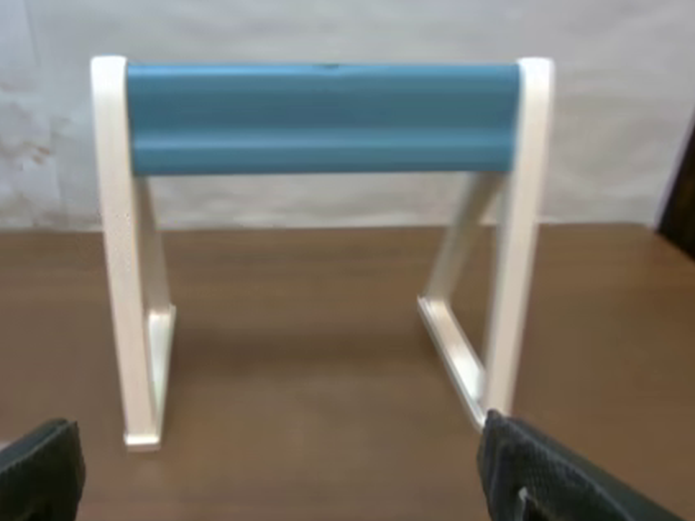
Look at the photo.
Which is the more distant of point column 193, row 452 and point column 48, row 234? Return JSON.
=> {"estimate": "point column 48, row 234"}
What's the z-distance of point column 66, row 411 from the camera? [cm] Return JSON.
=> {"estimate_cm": 43.1}
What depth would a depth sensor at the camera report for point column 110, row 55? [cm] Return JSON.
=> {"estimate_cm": 57.1}
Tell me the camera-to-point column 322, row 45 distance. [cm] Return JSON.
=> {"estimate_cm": 61.3}
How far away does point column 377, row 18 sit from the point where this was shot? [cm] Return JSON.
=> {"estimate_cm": 61.0}
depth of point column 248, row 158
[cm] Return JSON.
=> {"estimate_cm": 35.1}
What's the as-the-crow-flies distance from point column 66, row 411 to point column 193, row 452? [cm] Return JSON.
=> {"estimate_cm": 12.0}
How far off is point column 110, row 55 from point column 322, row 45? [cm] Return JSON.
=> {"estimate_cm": 23.8}
